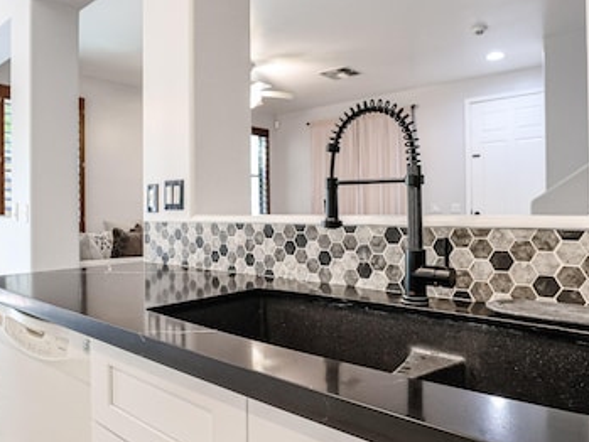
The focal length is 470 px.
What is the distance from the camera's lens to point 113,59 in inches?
185

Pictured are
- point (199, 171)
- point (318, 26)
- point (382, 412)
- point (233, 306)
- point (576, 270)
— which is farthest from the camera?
point (318, 26)

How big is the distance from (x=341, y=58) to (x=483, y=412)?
16.5 feet

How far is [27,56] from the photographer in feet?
8.52

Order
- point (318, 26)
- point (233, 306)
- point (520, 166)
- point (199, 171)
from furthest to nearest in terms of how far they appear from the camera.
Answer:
1. point (520, 166)
2. point (318, 26)
3. point (199, 171)
4. point (233, 306)

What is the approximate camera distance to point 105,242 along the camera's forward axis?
14.6 feet

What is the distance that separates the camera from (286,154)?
794 centimetres

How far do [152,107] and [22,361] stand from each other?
107 cm

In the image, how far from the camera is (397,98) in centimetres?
678

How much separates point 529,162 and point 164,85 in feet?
17.2

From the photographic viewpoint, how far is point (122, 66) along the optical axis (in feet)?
16.2

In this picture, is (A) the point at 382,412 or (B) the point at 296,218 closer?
(A) the point at 382,412

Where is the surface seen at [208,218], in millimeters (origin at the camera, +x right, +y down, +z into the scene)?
(-315, -8, 1629)

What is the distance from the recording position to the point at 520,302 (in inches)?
40.3

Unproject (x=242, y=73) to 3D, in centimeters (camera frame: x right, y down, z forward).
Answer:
(-22, -58, 184)

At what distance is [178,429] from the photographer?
2.64 ft

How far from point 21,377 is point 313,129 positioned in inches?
264

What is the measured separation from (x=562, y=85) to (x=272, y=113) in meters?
4.33

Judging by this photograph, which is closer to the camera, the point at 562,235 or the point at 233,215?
the point at 562,235

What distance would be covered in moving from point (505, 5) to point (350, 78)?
217 centimetres

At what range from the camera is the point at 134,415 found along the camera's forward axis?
896mm

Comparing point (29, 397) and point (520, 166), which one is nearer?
point (29, 397)

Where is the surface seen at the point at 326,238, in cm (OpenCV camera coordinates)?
(8, 5, 134)
